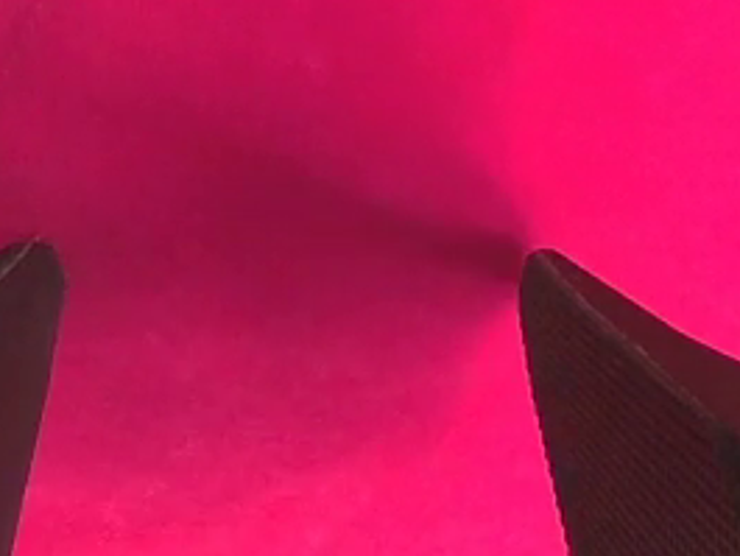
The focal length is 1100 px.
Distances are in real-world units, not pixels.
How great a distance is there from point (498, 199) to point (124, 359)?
5.8cm

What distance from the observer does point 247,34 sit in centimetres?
13.3

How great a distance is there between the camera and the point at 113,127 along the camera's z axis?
0.138 metres

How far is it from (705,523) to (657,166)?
7.4 cm

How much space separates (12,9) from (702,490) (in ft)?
0.306

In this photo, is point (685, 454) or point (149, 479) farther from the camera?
point (149, 479)

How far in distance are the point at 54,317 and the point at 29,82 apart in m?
0.034

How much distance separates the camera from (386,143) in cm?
14.4

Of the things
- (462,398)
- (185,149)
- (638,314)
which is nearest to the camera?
(638,314)

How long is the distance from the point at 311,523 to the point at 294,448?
17mm

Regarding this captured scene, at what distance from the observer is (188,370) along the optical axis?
162 mm

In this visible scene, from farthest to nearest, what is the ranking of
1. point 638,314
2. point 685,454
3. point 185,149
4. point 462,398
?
point 462,398 > point 185,149 > point 638,314 > point 685,454

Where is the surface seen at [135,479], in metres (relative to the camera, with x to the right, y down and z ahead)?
(-0.037, 0.031, 0.173)

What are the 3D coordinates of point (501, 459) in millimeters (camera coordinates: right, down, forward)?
(20, 28, 179)

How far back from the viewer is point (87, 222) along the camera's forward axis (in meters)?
0.146

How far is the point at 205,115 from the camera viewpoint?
13.9cm

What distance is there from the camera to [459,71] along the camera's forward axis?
139mm

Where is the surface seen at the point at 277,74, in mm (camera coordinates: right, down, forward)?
(-12, -26, 137)

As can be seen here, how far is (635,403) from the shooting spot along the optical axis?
102 millimetres

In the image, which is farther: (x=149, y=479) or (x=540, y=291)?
(x=149, y=479)

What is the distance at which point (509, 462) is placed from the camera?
0.180 meters

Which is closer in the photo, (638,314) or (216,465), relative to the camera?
(638,314)

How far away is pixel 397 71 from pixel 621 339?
0.157ft
